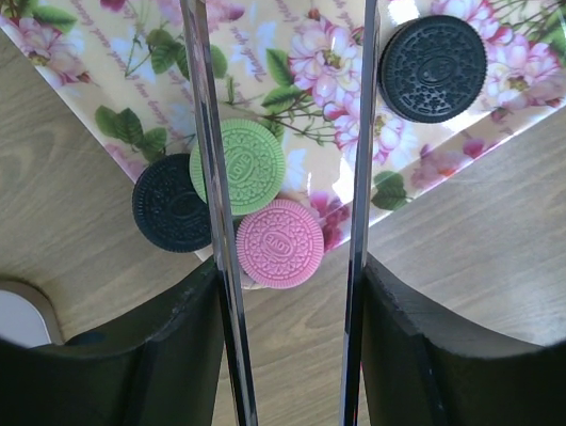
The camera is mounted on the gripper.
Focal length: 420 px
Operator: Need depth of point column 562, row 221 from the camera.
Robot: Around 22.1cm
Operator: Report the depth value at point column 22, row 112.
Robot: Around 20.5cm
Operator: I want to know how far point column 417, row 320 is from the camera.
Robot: Around 8.5cm
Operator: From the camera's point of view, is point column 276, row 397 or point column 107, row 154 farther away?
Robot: Point column 276, row 397
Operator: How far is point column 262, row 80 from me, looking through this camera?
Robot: Around 19.3cm
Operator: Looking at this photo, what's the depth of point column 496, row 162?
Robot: Around 21.0cm
